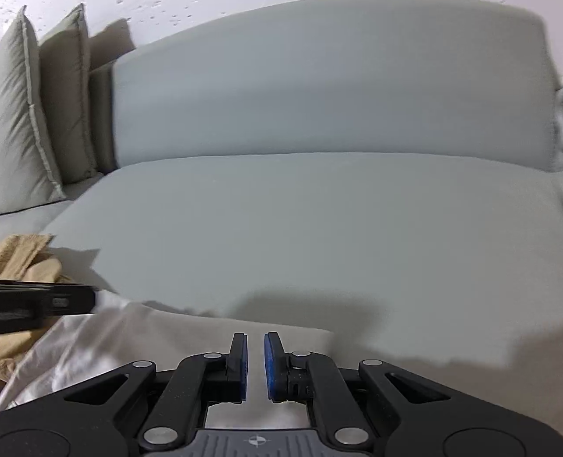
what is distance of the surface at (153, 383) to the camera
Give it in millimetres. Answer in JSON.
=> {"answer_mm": 77}
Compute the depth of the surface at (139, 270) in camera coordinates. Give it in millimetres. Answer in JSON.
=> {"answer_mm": 311}
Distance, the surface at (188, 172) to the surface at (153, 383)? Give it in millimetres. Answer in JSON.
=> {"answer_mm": 465}
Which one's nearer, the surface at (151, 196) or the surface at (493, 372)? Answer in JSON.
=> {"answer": "surface at (493, 372)"}
